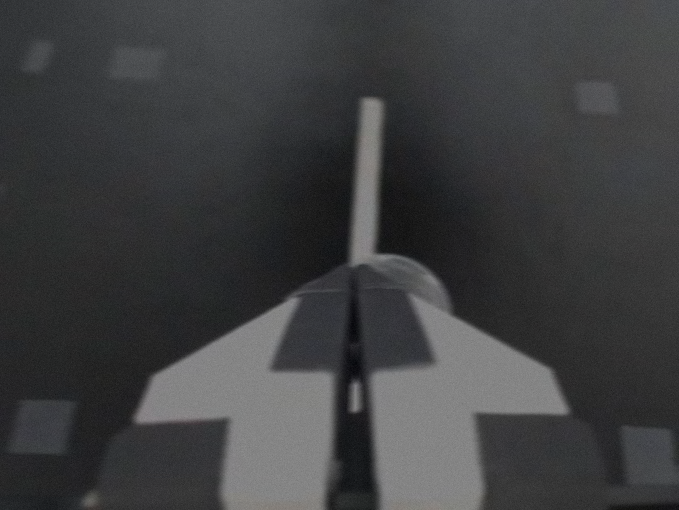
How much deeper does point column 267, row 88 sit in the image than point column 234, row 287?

0.046 m

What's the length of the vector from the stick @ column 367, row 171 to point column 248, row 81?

0.072 m

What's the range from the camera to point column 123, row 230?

0.269 m

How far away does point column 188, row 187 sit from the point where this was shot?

0.280 m

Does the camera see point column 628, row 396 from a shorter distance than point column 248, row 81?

Yes

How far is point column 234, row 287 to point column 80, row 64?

0.135 m

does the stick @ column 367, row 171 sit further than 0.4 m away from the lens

No

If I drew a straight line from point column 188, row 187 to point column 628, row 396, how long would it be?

0.190 m

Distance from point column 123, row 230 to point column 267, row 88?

0.091 m

